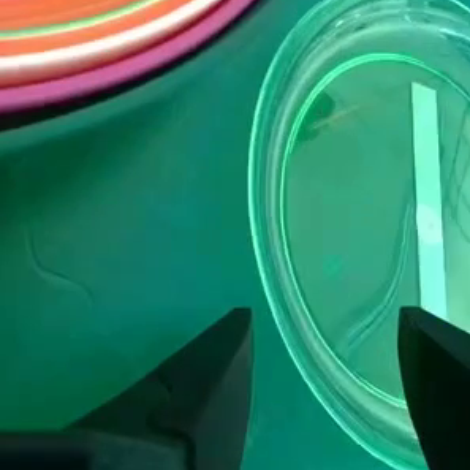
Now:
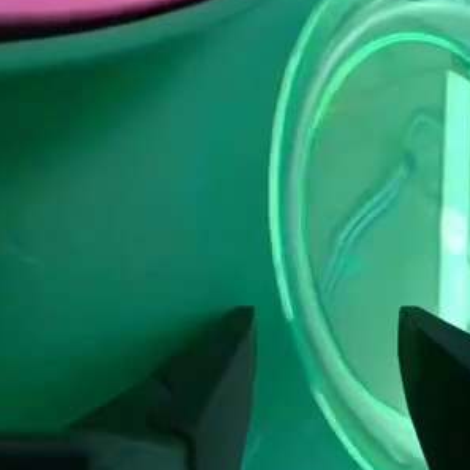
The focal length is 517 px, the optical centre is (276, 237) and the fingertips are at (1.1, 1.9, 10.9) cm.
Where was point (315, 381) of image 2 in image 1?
[309, 373]
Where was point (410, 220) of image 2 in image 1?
[385, 219]
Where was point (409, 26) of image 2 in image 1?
[366, 49]
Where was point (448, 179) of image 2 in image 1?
[419, 178]
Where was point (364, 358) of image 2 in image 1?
[355, 350]
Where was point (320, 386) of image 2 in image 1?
[314, 377]
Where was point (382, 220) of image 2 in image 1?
[357, 222]
